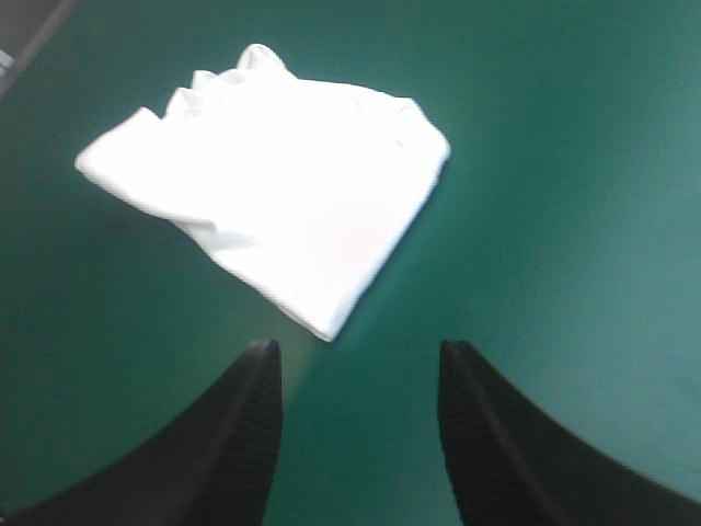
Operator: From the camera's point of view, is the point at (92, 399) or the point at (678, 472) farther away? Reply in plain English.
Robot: The point at (92, 399), it's more distant.
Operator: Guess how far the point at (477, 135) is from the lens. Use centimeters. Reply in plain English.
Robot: 39.5 cm.
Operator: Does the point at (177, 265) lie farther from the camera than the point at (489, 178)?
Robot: Yep
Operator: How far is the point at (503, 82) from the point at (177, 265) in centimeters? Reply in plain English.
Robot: ~29.8 cm
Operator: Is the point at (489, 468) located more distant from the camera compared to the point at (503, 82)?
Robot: Nope
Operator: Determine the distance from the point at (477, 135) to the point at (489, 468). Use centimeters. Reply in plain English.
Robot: About 33.8 cm.
